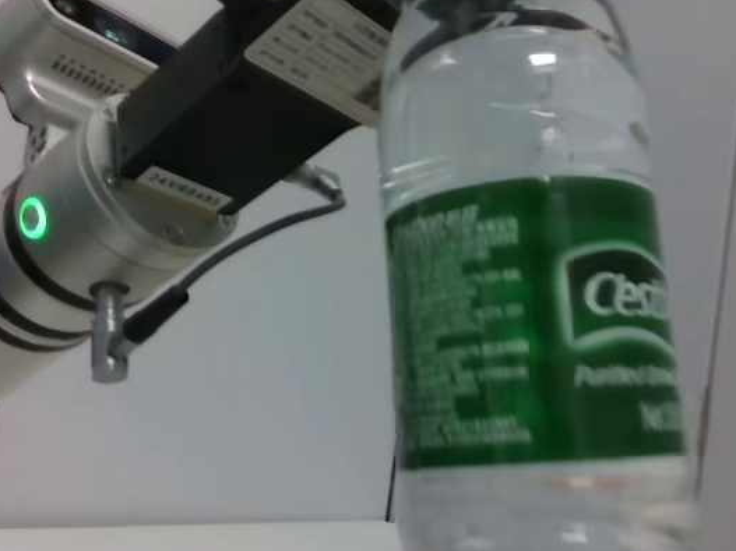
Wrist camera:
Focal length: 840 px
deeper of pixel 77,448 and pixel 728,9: pixel 77,448
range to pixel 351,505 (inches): 36
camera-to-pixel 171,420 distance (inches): 33
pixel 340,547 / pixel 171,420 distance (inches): 8
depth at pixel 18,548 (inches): 28
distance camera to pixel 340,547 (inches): 32
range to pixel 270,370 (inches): 34
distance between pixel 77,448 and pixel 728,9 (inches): 26
